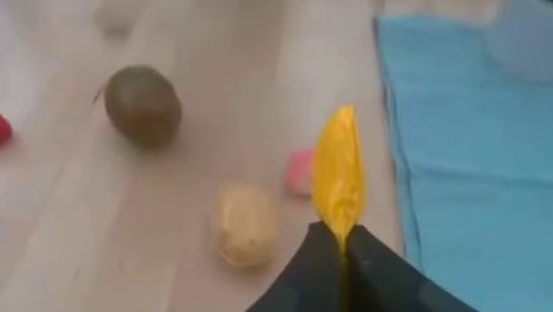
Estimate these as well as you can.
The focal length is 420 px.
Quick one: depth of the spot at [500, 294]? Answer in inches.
10.3 inches.
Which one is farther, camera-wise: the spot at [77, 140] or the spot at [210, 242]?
The spot at [77, 140].
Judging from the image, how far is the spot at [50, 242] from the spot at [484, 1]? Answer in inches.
20.7 inches.
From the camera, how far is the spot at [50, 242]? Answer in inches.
10.7 inches.
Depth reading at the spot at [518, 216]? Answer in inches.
12.0 inches.
